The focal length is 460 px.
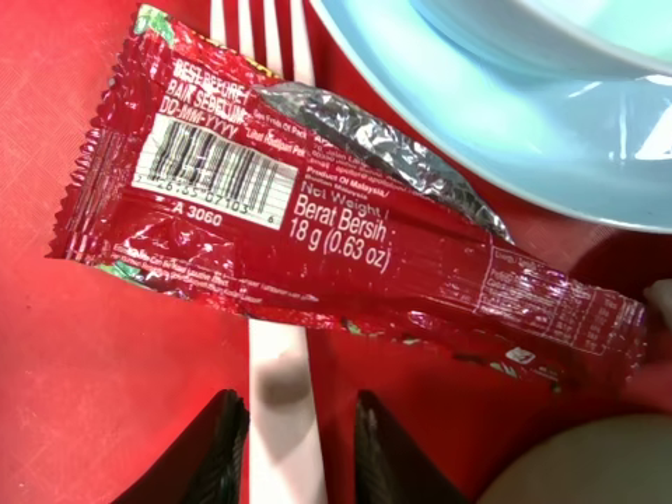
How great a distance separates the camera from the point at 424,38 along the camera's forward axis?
0.335ft

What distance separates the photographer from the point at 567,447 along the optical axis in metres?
0.12

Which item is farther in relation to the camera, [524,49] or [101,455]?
[101,455]

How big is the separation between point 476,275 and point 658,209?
0.135 ft

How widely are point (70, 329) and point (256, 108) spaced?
73mm

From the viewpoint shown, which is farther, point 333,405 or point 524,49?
point 333,405

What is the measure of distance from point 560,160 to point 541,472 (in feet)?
0.25

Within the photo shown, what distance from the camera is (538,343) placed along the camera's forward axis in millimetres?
109

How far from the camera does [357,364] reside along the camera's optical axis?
121 millimetres

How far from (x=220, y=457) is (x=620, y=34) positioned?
0.421ft

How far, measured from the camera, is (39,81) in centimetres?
10.3

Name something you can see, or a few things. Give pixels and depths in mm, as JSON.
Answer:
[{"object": "light blue plate", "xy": [522, 154], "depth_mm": 107}, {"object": "white fork", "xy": [272, 367], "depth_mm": 110}, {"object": "red wrapper", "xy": [328, 238], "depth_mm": 98}]

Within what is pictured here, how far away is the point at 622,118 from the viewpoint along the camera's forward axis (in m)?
0.12

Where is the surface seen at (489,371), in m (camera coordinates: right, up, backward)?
(0.041, -0.032, -0.126)

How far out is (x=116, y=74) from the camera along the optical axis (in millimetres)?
94

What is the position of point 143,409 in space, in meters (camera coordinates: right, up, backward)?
(-0.051, -0.042, -0.116)

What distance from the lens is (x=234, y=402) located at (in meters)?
0.09
